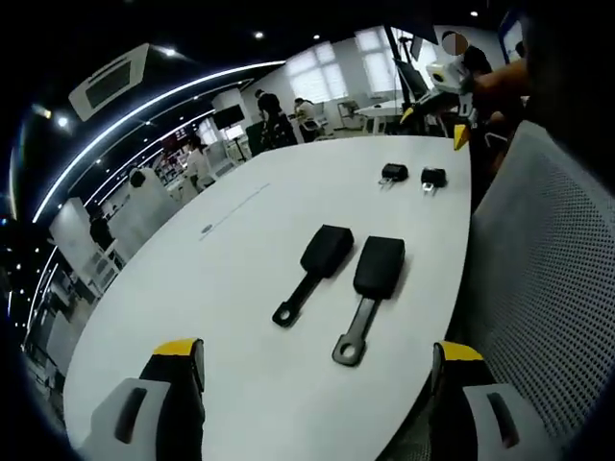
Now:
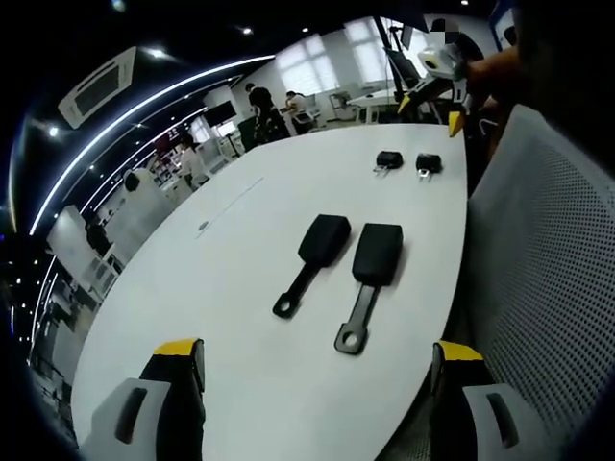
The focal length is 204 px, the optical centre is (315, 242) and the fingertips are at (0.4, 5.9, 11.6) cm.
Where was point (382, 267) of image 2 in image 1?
[383, 280]
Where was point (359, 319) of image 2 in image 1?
[358, 331]
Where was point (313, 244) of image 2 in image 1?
[316, 254]
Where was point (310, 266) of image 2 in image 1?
[312, 276]
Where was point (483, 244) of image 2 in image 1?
[484, 260]
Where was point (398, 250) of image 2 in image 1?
[400, 264]
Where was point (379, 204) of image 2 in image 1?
[382, 216]
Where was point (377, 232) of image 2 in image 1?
[379, 246]
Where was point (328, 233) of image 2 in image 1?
[330, 244]
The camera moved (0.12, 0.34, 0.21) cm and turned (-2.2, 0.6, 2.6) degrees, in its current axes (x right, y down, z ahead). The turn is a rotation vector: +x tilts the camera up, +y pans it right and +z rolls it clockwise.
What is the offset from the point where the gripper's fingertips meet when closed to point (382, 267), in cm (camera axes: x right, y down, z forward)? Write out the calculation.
Same point in image 1: (383, 280)
Lens distortion: small
Corrected for the turn = (383, 280) rotated by (2.2, -0.6, -2.6) degrees = (382, 269)
Shift in y = 269 - 267 = 2 px, too small to triangulate
Estimated depth ≈ 21.4 cm
Right of the camera ≈ 7.2 cm
Down from the camera ≈ 2.7 cm
From the fingertips = (right, down, depth) - fingertips = (7.2, 2.7, 21.4) - (0.4, 5.9, 11.6) = (6.8, -3.2, 9.8) cm
Between the fingers? no
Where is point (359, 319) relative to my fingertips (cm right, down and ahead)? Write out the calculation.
Same point in image 1: (358, 331)
Lens distortion: small
Corrected for the turn = (358, 331) rotated by (2.2, -0.6, -2.6) degrees = (359, 320)
Shift in y = 320 - 319 = 1 px, too small to triangulate
Estimated depth ≈ 20.0 cm
Right of the camera ≈ 4.6 cm
Down from the camera ≈ 8.1 cm
From the fingertips = (right, down, depth) - fingertips = (4.6, 8.1, 20.0) - (0.4, 5.9, 11.6) = (4.2, 2.2, 8.4) cm
Between the fingers? no
